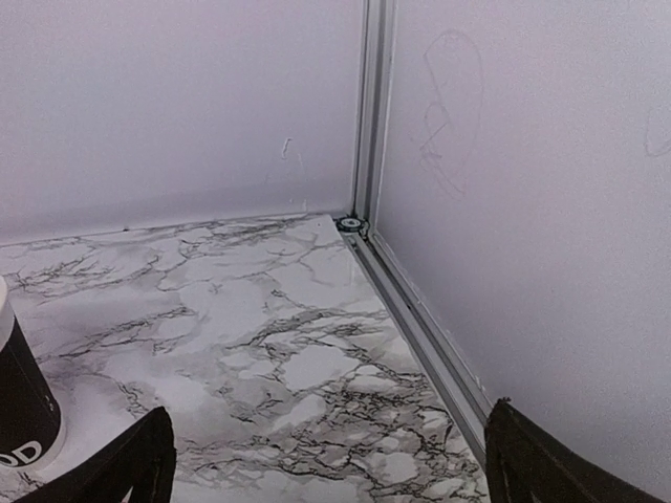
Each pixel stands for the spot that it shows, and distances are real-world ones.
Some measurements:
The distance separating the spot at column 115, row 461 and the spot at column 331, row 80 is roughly 0.47 m.
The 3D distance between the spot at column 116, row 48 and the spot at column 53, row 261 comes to 0.27 m.
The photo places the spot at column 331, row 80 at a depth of 0.44 m.
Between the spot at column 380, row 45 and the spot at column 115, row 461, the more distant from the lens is the spot at column 380, row 45.
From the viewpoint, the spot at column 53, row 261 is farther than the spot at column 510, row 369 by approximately 0.10 m.
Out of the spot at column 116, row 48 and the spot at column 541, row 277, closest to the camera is the spot at column 541, row 277.
